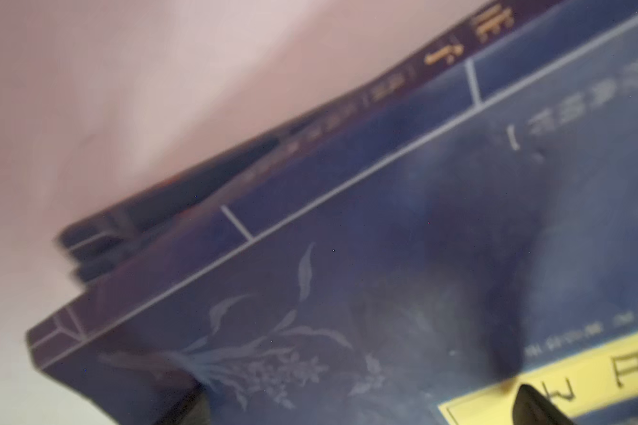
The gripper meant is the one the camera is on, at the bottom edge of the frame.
how far in front of the tool tip is the yellow label, along the approach
[millimeters]
Answer: 9 mm
Do we move right or left to line up with the yellow label?
Answer: right
